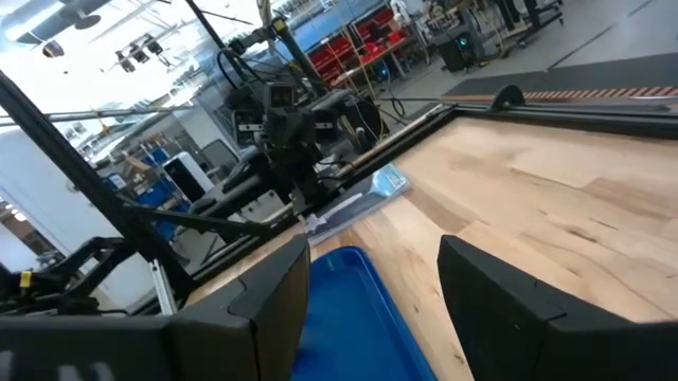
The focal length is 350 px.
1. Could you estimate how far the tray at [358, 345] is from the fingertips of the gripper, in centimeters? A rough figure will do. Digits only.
28
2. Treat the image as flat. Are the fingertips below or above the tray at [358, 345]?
above
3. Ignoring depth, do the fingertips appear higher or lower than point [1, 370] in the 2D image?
higher
